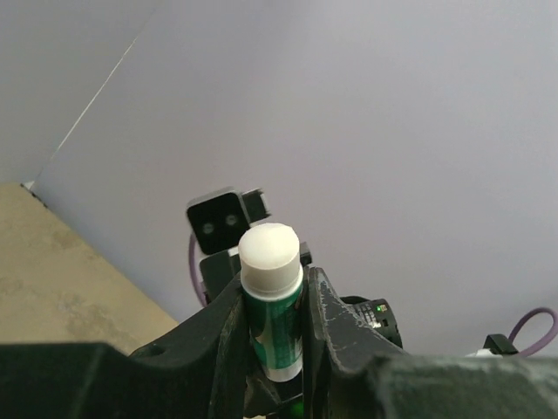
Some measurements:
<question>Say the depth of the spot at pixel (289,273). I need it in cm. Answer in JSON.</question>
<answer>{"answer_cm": 10.8}</answer>
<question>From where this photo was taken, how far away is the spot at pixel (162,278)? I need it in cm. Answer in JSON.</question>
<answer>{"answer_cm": 77.8}</answer>
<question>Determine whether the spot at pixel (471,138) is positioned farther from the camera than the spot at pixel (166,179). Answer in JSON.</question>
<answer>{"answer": false}</answer>
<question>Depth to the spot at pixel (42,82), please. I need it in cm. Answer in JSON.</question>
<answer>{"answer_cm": 60.6}</answer>
